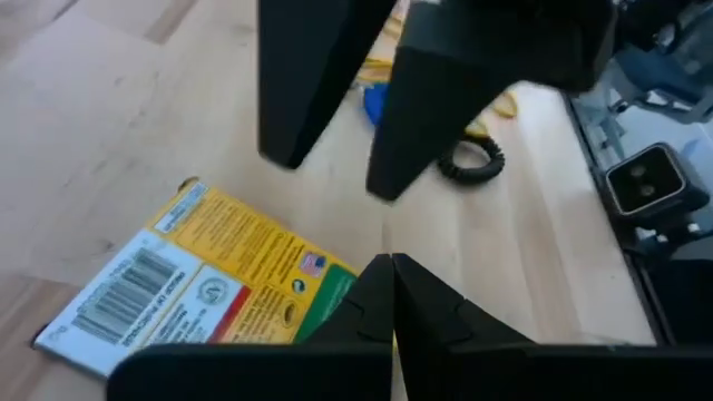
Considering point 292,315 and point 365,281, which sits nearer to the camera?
point 365,281

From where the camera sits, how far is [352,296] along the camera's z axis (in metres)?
0.076

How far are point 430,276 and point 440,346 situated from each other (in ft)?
0.088

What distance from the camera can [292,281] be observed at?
0.449ft

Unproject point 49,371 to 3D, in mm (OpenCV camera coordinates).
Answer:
(-90, 49, 104)

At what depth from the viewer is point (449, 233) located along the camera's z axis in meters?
0.198

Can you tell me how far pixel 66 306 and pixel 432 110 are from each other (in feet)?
0.432

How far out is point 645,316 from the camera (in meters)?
0.228

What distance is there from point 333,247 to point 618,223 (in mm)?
223

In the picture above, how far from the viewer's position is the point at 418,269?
9.4cm

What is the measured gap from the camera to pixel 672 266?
9.86 inches

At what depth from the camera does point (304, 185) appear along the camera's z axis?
176mm

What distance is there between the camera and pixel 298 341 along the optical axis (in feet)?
0.412

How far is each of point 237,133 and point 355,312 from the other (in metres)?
0.135

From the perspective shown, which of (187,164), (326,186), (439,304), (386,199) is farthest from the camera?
(326,186)

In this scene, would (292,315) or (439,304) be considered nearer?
(439,304)

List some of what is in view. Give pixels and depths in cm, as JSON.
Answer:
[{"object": "crayon box", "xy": [212, 283], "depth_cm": 12.5}]

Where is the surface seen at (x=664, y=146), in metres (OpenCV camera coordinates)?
(0.207, -0.039, 0.242)
